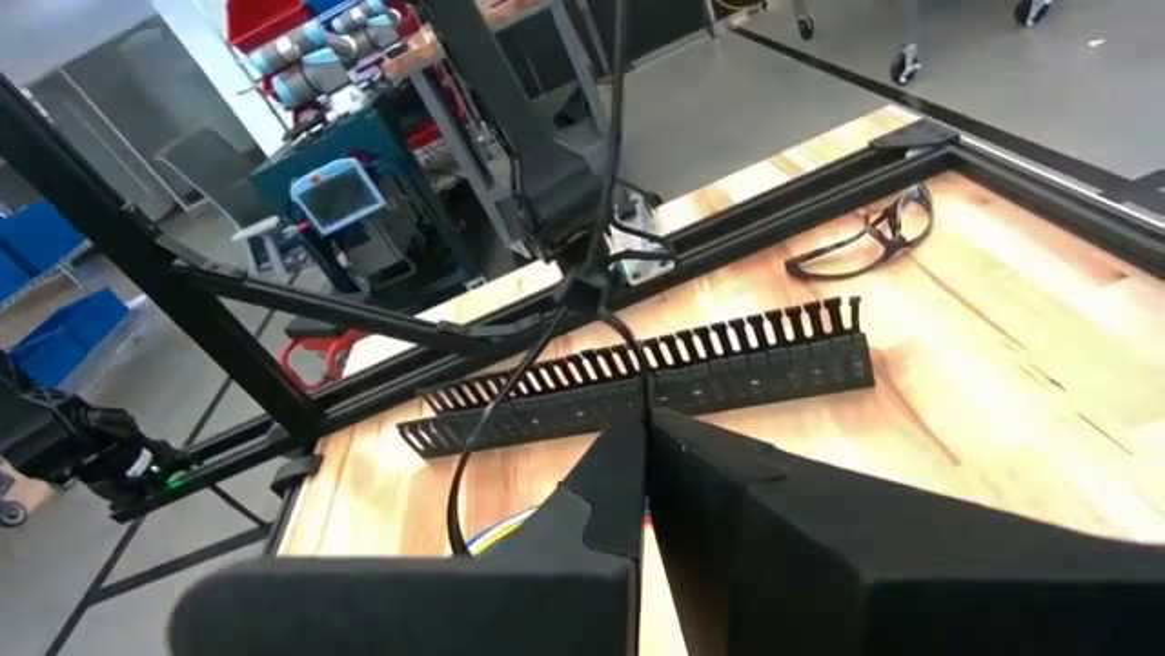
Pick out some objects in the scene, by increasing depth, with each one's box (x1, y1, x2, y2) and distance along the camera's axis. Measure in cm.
1. blue plastic bin: [0, 253, 31, 299], 314.7 cm
2. blue plastic bin: [0, 200, 84, 277], 324.0 cm
3. blue plastic bin: [11, 288, 129, 386], 330.4 cm

